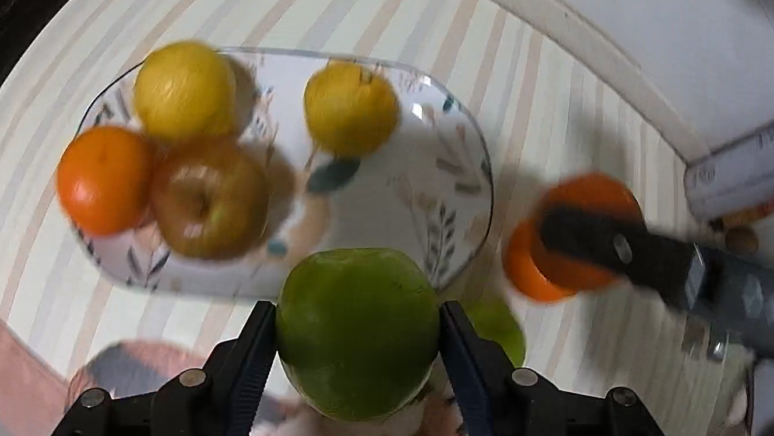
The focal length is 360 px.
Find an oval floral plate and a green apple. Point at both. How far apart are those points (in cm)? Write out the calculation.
Oval floral plate: at (461, 191), depth ≈ 23.2 cm
Green apple: at (358, 334), depth ≈ 9.5 cm
Gap across the image ≈ 8.5 cm
Depth gap = 23.2 - 9.5 = 13.7 cm
Total distance = sqrt(gap across the image^2 + depth gap^2) = sqrt(8.5^2 + 13.7^2) = 16.1 cm
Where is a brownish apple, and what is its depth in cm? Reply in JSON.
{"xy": [211, 206], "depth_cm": 15.4}
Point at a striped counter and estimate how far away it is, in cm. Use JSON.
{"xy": [470, 10], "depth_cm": 30.1}
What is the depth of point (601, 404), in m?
0.061
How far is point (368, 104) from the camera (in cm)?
18.6
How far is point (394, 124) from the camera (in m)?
0.203
